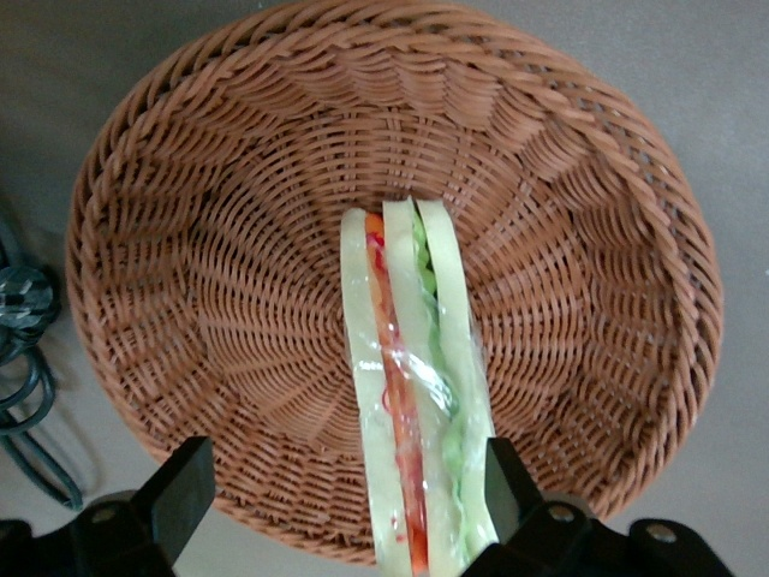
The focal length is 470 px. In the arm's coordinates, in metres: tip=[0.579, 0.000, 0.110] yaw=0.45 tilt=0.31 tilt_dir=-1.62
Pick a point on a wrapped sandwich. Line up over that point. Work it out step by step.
Wrapped sandwich: pixel (409, 385)
Going straight down, the gripper lands at: (360, 418)
Offset right in the picture ~ 0.017 m
Offset up in the picture ~ 0.011 m
Picture right, in the arm's axes = (cos(yaw), sin(yaw)) = (cos(0.45), sin(0.45)) = (0.900, 0.435)
Picture up, in the arm's axes = (-sin(yaw), cos(yaw)) = (-0.435, 0.900)
Move = offset right * picture right + offset up * picture up = 0.017 * (0.900, 0.435) + 0.011 * (-0.435, 0.900) = (0.011, 0.017) m
Goal = tip + move = (0.579, 0.000) + (0.011, 0.017) = (0.590, 0.017) m
Distance to move = sqrt(0.011**2 + 0.017**2) = 0.02025 m
Lined up to begin with (within 0.02 m)? 0.02025 >= 0.02, so no
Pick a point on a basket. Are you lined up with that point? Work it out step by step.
Basket: pixel (216, 241)
Going straight down, the gripper lands at: (360, 418)
Offset right in the picture ~ -0.090 m
Offset up in the picture ~ 0.040 m
Picture right, in the arm's axes = (cos(yaw), sin(yaw)) = (cos(0.45), sin(0.45)) = (0.900, 0.435)
Picture up, in the arm's axes = (-sin(yaw), cos(yaw)) = (-0.435, 0.900)
Move = offset right * picture right + offset up * picture up = -0.090 * (0.900, 0.435) + 0.040 * (-0.435, 0.900) = (-0.098, -0.003) m
Goal = tip + move = (0.579, 0.000) + (-0.098, -0.003) = (0.481, -0.003) m
Distance to move = sqrt((-0.098)**2 + (-0.003)**2) = 0.098 m
Lined up (within 0.02 m)? 0.098 >= 0.02, so no
